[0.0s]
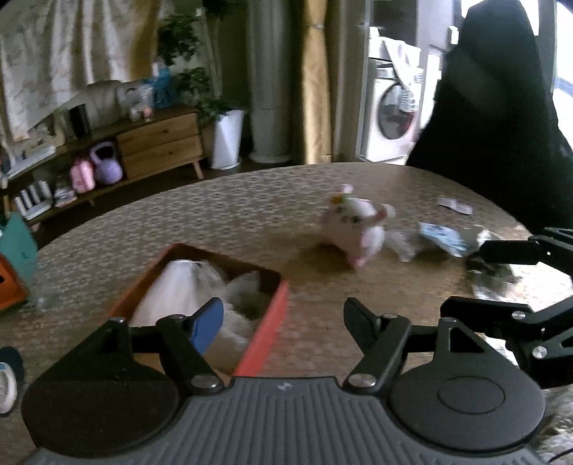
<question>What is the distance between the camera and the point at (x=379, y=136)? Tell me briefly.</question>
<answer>Approximately 1.8 m.</answer>
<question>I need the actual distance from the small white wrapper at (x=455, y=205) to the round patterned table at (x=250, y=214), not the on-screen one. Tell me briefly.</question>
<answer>About 0.5 m apart.</answer>
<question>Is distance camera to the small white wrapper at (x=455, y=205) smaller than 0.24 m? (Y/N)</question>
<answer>N.</answer>
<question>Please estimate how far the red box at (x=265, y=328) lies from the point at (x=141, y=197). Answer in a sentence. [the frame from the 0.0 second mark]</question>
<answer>I'd say 1.6 m.</answer>
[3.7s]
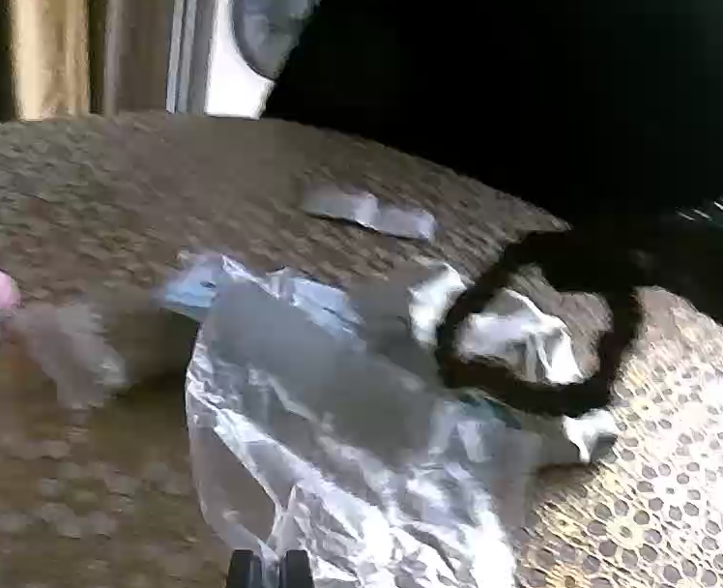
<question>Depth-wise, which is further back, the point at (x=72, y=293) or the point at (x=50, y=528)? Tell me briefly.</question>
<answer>Farther: the point at (x=72, y=293)</answer>
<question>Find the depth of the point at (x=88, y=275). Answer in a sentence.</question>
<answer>The point at (x=88, y=275) sits about 0.4 m away.</answer>
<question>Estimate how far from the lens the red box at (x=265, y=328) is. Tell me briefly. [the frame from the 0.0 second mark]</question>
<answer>Depth: 0.3 m.</answer>
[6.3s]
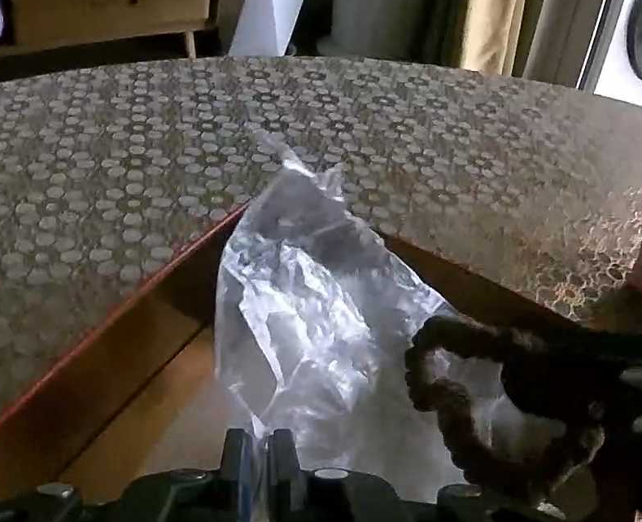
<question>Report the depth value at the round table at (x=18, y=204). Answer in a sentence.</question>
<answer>I'd say 0.3 m.</answer>
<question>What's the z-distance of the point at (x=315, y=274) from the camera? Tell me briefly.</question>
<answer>Approximately 0.2 m.</answer>
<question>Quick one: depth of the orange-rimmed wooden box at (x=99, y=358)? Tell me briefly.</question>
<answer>0.2 m or so.</answer>
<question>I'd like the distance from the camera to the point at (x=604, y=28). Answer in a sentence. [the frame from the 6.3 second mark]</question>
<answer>I'd say 1.6 m.</answer>
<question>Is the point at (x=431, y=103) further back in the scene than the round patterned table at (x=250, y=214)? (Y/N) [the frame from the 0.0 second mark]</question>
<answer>Y.</answer>
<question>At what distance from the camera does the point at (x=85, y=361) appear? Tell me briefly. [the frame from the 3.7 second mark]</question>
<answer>Approximately 0.3 m.</answer>
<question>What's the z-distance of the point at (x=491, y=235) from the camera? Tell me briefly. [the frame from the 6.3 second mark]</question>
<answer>0.4 m or so.</answer>
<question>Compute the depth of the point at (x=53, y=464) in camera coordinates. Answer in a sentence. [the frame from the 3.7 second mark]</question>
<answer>It's about 0.3 m away.</answer>
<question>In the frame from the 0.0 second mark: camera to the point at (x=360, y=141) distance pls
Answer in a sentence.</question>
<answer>That's 1.7 m.</answer>
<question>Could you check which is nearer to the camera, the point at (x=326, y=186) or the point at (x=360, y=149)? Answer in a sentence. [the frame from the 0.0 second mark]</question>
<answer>The point at (x=326, y=186) is nearer.</answer>
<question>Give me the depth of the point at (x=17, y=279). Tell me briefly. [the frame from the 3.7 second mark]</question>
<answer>0.4 m from the camera.</answer>
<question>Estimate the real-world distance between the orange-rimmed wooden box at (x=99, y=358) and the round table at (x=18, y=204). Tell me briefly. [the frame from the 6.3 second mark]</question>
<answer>Looks like 0.2 m.</answer>
